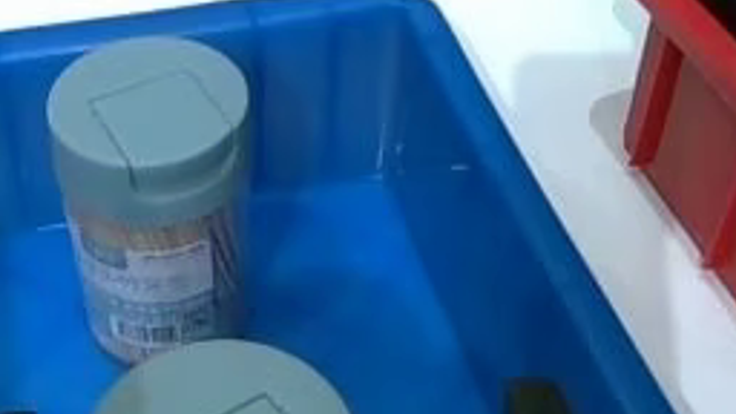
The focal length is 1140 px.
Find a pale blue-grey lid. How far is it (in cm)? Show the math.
Position in the image: (148, 113)
Edge pixels: (50, 132), (245, 132)
Apparent size = 245 - 50 = 195 px
Physical size ≈ 4.5 cm
Depth = focal length · physical size / apparent size = 1140 · 4.5 / 195 = 26.3 cm
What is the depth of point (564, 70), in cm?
41.8
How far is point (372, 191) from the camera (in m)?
0.36
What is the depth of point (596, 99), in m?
0.40
